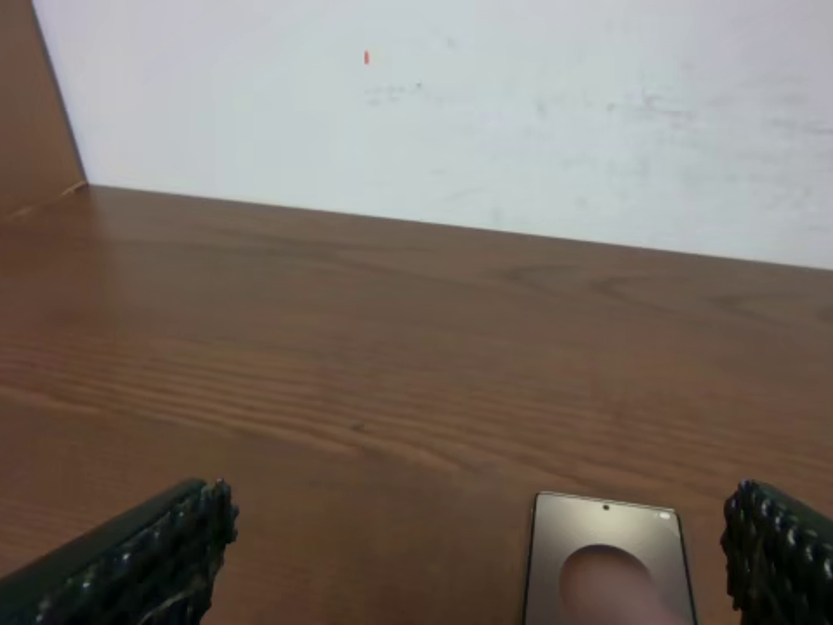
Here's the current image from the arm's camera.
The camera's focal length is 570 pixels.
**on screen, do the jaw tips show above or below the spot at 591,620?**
In the picture, the jaw tips are above the spot at 591,620.

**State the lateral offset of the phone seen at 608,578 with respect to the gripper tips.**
It's 6.2 centimeters to the right.

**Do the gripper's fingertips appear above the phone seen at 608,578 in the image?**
Yes.

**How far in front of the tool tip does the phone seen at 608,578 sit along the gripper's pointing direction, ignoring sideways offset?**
Estimated 11.5 centimeters.

